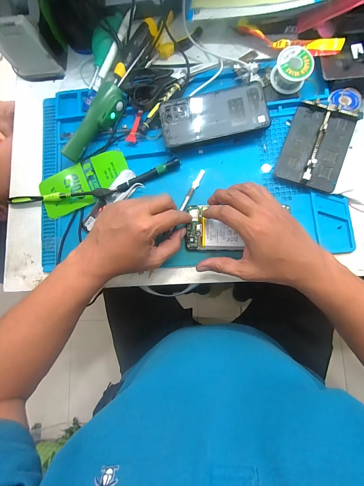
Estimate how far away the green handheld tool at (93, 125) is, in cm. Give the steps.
Edge pixels: (119, 87), (73, 162)
Physical size parallel to the image plane: about 14.2 cm
Size in pixels = sqrt((119 - 73)^2 + (162 - 87)^2) = 88 px
Focal length: about 230 px
Distance from the camera = focal length * physical size / size in pixels = 230 * 14.2 / 88 = 37.1 cm
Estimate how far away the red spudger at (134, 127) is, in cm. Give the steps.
Edge pixels: (142, 111), (128, 142)
Physical size parallel to the image plane: about 5.7 cm
Size in pixels = sqrt((142 - 128)^2 + (142 - 111)^2) = 34 px
Distance from the camera = focal length * physical size / size in pixels = 230 * 5.7 / 34 = 38.6 cm
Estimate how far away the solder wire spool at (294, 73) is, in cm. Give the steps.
Edge pixels: (306, 49), (275, 91)
Physical size parallel to the image plane: about 8.0 cm
Size in pixels = sqrt((306 - 275)^2 + (91 - 49)^2) = 52 px
Distance from the camera = focal length * physical size / size in pixels = 230 * 8.0 / 52 = 35.4 cm
